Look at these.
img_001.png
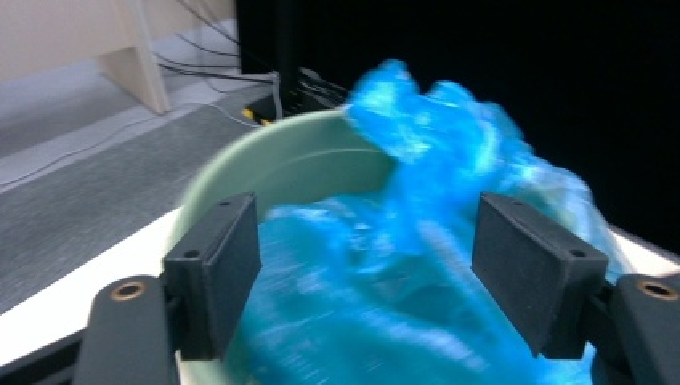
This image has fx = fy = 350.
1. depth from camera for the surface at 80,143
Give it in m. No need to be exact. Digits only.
1.4
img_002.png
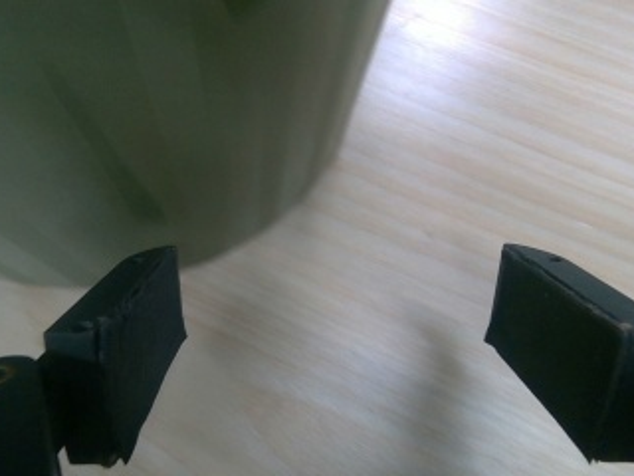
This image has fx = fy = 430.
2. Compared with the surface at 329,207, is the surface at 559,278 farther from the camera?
no
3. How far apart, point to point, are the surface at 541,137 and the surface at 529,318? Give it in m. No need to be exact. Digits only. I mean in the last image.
0.1
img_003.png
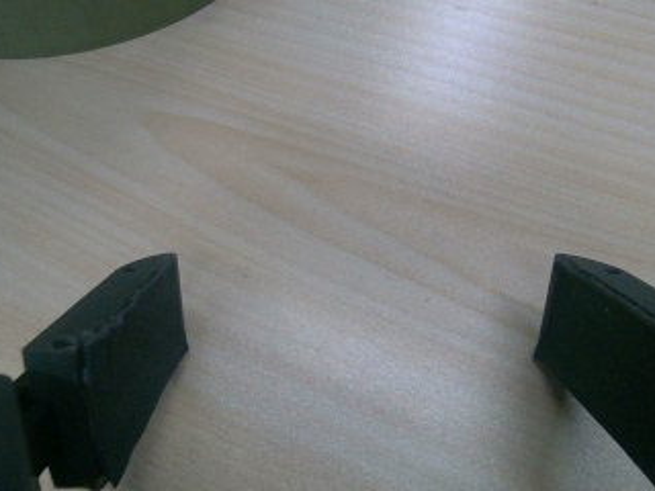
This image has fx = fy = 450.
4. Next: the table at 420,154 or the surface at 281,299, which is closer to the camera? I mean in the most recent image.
surface at 281,299
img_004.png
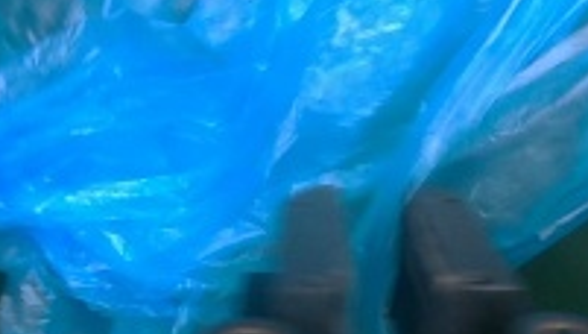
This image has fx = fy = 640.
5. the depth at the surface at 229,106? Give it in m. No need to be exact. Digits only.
0.1
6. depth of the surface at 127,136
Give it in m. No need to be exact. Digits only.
0.1
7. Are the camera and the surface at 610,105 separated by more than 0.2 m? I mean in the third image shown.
no
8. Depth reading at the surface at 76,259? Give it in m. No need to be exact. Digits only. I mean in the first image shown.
1.0
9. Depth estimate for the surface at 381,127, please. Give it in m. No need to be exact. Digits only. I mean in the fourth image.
0.1
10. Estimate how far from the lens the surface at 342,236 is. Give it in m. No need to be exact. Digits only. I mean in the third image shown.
0.1
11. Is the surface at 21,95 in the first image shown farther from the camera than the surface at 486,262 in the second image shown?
yes
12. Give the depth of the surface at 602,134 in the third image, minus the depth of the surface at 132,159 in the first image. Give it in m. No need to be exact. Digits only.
-1.2
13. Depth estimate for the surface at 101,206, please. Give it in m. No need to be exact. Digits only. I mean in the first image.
1.2
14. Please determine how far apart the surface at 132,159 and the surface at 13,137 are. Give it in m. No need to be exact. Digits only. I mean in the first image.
0.5
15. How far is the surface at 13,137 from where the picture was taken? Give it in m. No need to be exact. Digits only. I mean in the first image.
1.4
